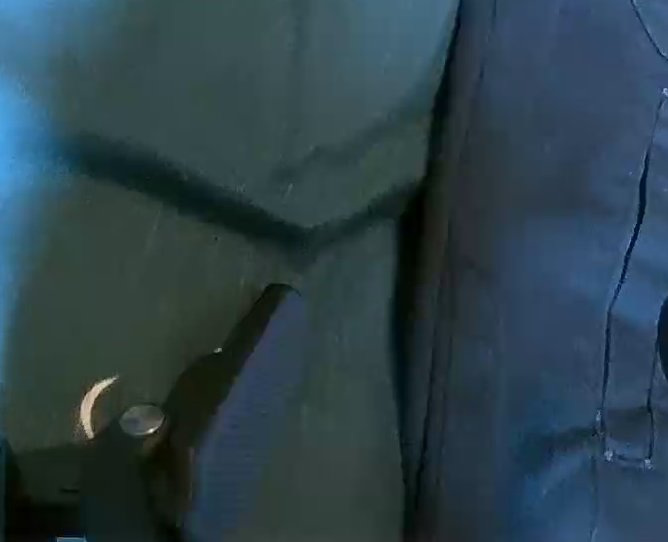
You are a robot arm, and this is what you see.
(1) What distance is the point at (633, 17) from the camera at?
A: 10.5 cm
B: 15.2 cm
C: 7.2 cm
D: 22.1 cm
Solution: D
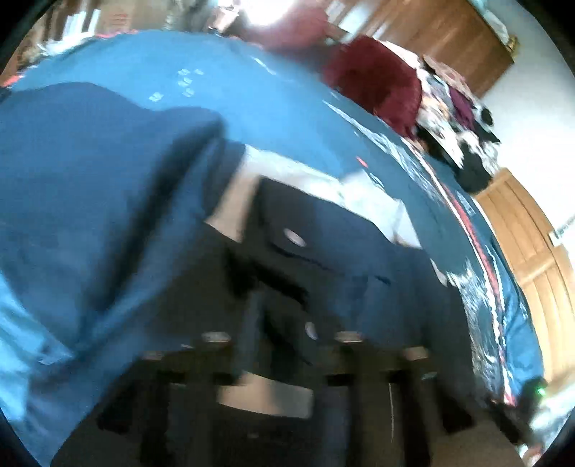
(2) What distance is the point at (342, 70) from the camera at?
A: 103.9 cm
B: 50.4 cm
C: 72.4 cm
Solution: A
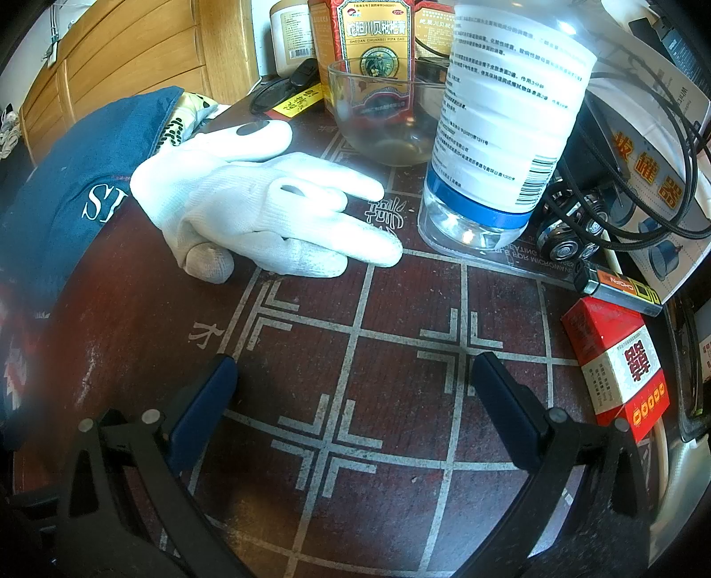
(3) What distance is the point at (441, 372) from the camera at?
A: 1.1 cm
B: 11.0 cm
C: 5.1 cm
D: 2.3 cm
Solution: B
